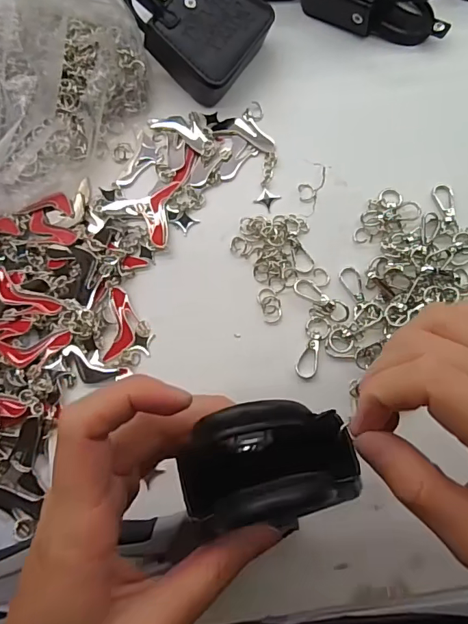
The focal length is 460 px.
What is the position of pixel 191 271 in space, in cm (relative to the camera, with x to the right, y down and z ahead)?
(-2.8, -2.8, 31.1)

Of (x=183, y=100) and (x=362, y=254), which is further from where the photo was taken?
(x=183, y=100)

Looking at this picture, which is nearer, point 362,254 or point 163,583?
point 163,583

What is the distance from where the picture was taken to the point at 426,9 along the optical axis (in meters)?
0.32

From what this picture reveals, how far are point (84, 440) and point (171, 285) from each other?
0.509 ft

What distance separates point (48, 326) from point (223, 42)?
21.9 cm

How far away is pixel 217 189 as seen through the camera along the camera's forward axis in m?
0.32

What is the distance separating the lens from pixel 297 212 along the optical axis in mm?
308

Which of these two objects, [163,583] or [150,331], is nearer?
[163,583]

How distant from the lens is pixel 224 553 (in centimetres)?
19.0

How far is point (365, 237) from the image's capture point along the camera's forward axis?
0.975 ft

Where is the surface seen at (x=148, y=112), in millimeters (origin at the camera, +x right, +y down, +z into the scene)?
(-62, -146, 327)

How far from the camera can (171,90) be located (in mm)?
329

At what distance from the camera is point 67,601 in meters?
0.17

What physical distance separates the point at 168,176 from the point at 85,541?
0.750 feet

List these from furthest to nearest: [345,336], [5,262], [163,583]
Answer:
1. [5,262]
2. [345,336]
3. [163,583]

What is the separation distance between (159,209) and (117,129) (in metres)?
0.07

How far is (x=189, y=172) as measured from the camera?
31.6 centimetres

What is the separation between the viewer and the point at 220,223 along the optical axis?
0.31m

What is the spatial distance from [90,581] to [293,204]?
23.4cm

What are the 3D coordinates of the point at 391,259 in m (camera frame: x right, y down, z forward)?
(0.103, -0.035, 0.289)

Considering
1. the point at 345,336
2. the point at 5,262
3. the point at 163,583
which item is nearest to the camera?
the point at 163,583

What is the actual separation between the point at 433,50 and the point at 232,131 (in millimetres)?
165
